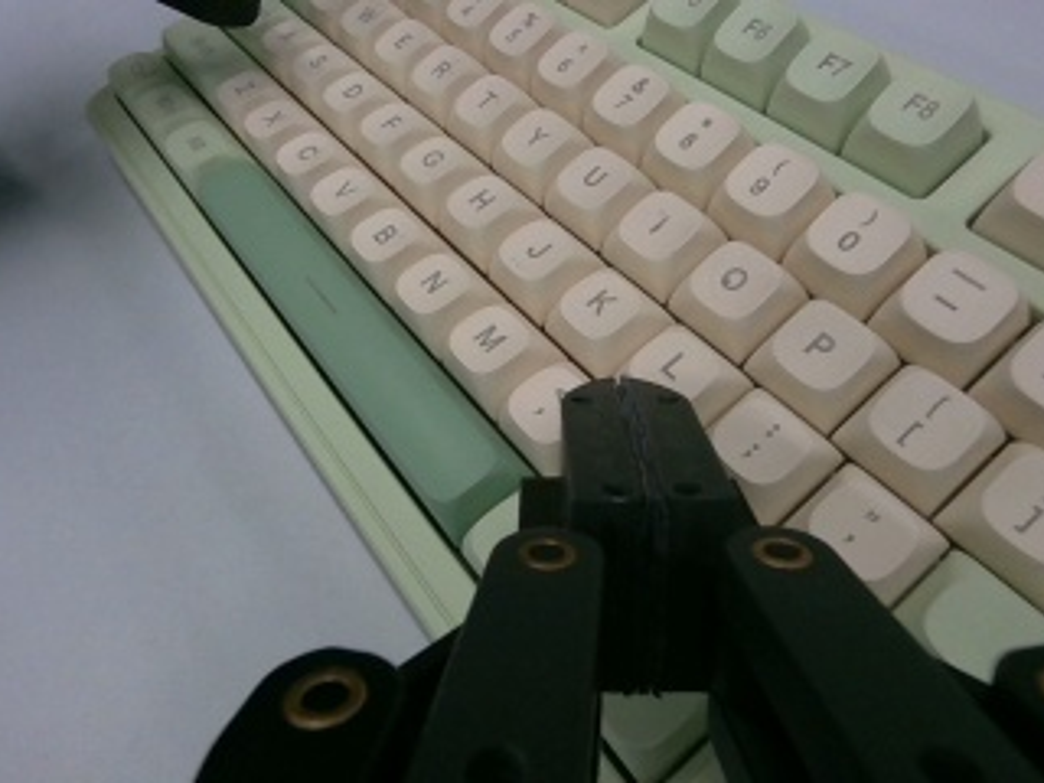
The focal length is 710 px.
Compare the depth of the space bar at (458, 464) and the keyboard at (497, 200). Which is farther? the keyboard
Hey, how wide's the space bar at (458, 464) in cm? around 1.7 cm
